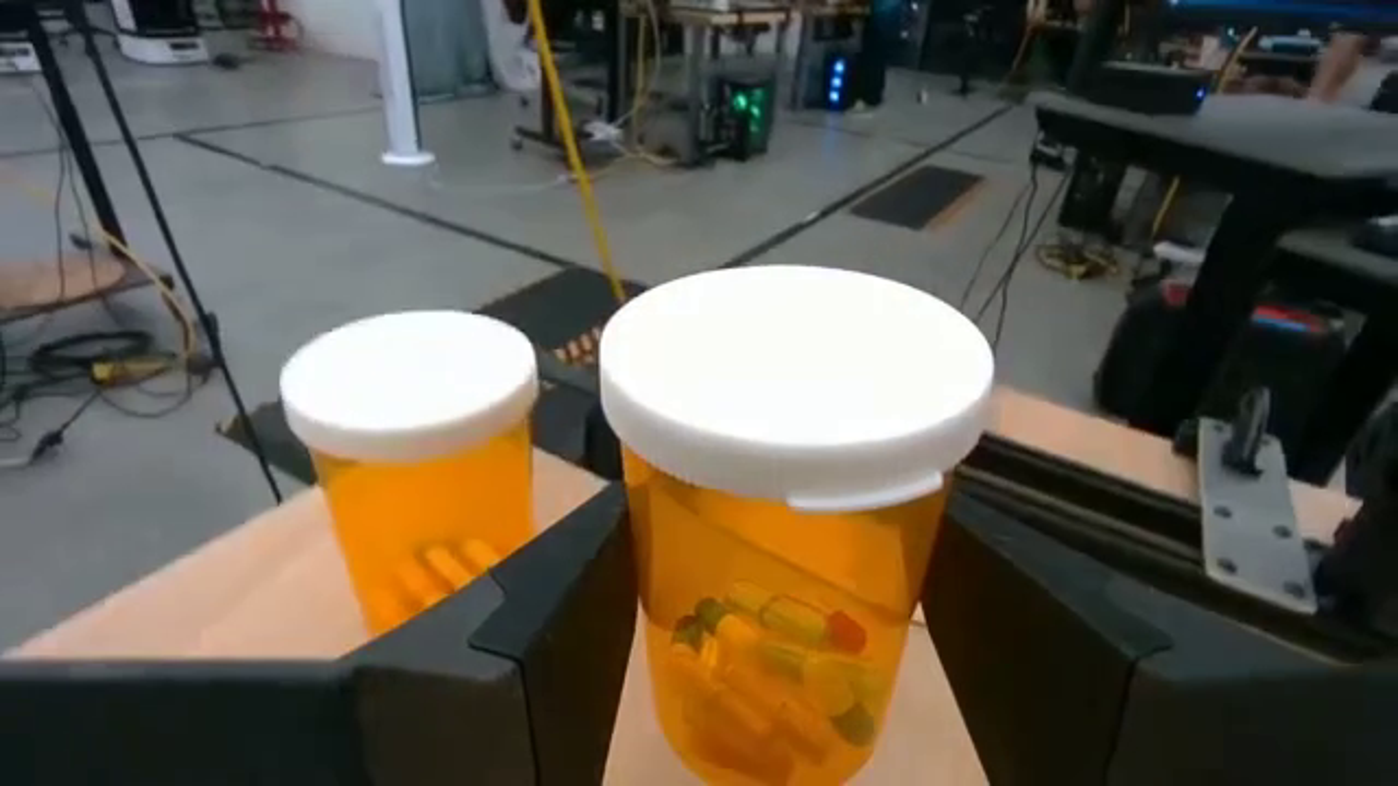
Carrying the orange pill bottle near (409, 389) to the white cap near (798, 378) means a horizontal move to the right in the frame.
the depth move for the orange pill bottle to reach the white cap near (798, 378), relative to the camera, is closer
